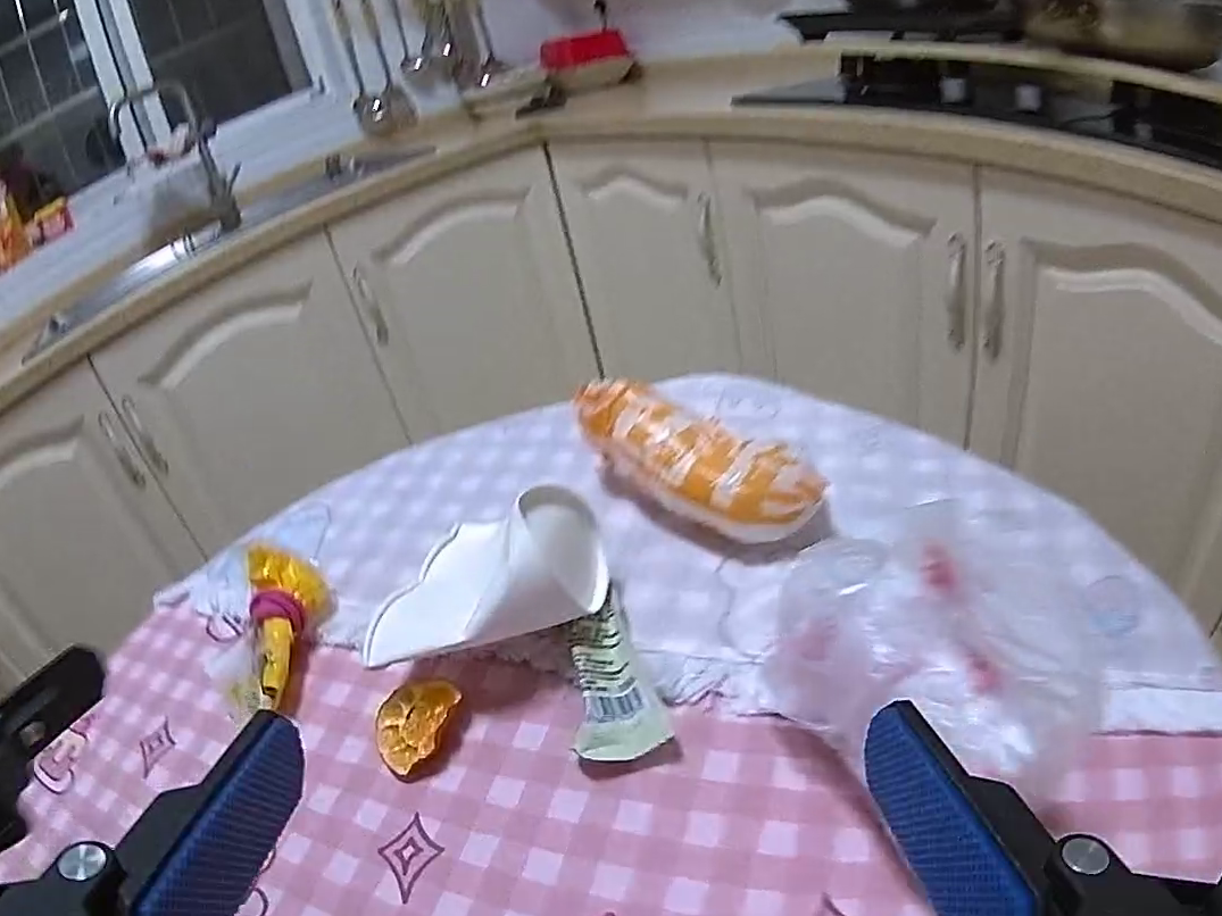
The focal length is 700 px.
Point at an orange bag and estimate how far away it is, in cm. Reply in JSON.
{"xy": [753, 493], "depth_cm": 27.6}
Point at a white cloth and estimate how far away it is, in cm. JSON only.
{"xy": [696, 596], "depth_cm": 28.2}
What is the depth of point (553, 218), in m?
1.200
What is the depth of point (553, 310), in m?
1.290
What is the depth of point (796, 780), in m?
0.210
